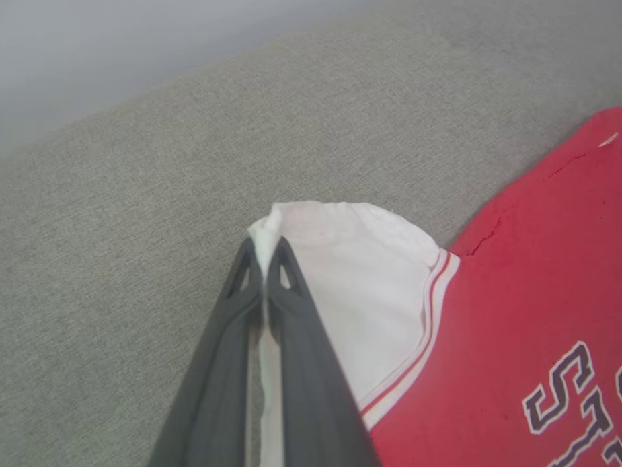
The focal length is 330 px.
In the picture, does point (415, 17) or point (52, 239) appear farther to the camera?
point (415, 17)

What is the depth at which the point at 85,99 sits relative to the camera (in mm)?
364

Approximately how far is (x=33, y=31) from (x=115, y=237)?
24.6cm

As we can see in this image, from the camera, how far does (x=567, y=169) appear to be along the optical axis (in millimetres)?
280

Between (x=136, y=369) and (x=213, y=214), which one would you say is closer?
(x=136, y=369)

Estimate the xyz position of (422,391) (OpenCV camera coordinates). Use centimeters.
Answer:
(6.7, 9.5, 20.7)

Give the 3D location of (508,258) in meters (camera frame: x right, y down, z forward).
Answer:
(0.140, 0.018, 0.244)

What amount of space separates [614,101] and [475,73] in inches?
5.90

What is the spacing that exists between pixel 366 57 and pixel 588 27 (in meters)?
0.285

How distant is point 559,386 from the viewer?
0.732 feet

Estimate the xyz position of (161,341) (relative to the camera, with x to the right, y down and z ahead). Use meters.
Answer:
(-0.088, 0.064, 0.190)

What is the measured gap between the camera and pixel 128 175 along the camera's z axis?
228mm

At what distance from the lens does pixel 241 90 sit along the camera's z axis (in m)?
0.271

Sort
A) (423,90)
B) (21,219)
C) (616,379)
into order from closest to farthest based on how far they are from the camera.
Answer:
(21,219), (616,379), (423,90)

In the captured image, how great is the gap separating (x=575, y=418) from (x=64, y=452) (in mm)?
306

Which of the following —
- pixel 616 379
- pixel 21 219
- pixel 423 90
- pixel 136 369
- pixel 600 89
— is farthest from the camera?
pixel 600 89

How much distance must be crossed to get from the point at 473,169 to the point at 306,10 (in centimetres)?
35.6

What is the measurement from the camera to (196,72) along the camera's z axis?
0.275 m

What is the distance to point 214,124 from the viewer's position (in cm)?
25.3

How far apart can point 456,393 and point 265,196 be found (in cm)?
17.4

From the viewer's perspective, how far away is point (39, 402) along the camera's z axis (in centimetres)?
17.0

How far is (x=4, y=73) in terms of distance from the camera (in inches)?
11.37

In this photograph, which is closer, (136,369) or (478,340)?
(136,369)
